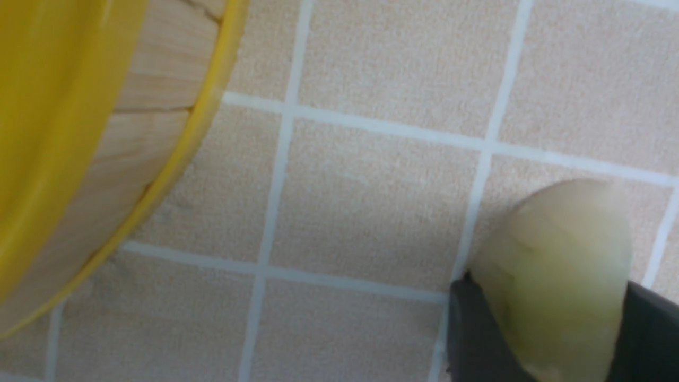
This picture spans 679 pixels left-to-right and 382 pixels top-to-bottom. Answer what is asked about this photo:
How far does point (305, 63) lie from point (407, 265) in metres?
0.058

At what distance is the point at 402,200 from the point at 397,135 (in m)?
0.017

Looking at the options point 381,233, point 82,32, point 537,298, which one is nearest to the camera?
point 82,32

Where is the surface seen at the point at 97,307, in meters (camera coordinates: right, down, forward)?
(-0.066, 0.028, 0.127)

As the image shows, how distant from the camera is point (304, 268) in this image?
127 millimetres

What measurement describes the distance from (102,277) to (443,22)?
4.24 inches

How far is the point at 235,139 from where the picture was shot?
12.0 centimetres

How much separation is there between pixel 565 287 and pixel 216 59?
3.57 inches

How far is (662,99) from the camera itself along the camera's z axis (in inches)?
4.77

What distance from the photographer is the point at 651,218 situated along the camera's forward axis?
4.96 inches

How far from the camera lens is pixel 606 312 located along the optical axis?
102 mm

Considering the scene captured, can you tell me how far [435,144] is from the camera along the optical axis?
0.122 meters

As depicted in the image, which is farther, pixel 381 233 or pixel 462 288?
pixel 381 233

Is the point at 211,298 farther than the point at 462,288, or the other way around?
the point at 211,298

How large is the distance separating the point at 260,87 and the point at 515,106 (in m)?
0.064

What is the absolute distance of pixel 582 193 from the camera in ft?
0.377

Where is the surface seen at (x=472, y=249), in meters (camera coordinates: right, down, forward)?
(0.032, 0.013, 0.127)

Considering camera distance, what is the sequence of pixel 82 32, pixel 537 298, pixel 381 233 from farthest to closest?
1. pixel 381 233
2. pixel 537 298
3. pixel 82 32

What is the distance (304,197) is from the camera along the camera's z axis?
123mm

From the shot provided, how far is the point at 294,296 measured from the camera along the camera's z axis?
128 millimetres

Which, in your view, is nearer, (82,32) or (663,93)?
(82,32)

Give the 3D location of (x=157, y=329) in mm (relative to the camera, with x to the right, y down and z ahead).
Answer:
(-51, 34, 128)

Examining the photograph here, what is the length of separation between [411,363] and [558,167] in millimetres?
65
